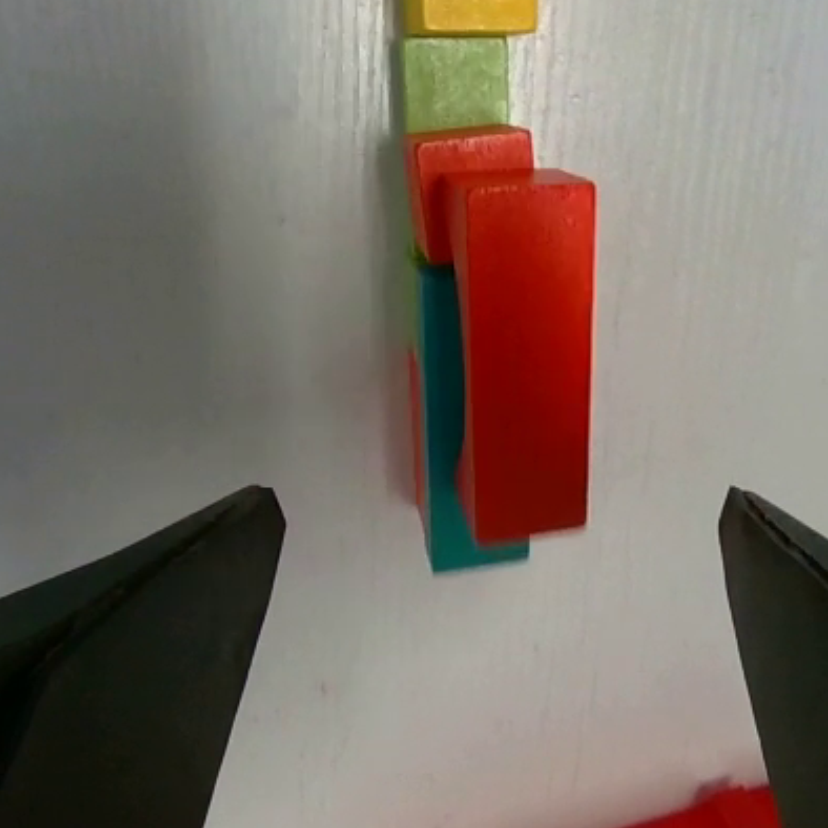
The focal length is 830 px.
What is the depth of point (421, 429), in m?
0.202
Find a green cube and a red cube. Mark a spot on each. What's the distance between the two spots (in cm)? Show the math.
Green cube: at (457, 78), depth ≈ 18.7 cm
Red cube: at (475, 150), depth ≈ 17.1 cm
Offset across the image ≈ 2.2 cm
Depth offset = 18.7 − 17.1 = 1.6 cm
Straight-line distance = √(offset across the image² + depth offset²) = √(2.2² + 1.6²) = 2.7 cm
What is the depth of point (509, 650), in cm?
26.7
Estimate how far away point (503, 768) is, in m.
0.285
